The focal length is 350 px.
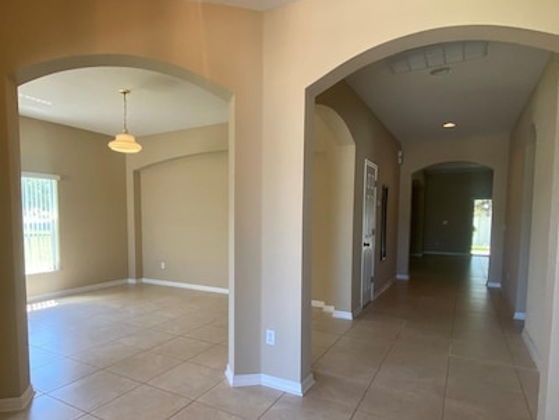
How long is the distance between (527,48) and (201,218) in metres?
5.00

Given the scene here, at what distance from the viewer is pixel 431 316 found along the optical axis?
4.99m

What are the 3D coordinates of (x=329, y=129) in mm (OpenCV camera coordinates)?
(582, -994, 4666)

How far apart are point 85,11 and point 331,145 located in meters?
3.44

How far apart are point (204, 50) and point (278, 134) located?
0.83 meters

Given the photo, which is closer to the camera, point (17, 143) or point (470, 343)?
point (17, 143)

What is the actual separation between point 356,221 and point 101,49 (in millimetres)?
3656

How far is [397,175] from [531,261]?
366 cm

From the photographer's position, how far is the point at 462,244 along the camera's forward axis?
13239mm

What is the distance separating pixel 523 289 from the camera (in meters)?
4.99

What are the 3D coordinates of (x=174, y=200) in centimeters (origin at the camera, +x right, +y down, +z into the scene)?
(-215, -17, 678)

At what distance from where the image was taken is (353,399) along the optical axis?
261 cm

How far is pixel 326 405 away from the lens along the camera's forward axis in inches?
98.8

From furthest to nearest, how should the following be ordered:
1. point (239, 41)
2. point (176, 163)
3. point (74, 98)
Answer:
point (176, 163)
point (74, 98)
point (239, 41)

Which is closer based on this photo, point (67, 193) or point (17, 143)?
point (17, 143)

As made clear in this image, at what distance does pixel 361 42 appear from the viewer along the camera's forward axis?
254 cm

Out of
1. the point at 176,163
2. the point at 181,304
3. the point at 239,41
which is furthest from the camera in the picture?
the point at 176,163

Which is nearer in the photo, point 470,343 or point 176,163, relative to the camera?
point 470,343

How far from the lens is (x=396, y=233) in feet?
25.6

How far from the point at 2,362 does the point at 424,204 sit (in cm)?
1334

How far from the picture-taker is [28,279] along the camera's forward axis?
501cm

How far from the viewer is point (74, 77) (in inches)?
150

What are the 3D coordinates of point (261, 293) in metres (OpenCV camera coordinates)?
(-0.17, 0.71, 2.82)
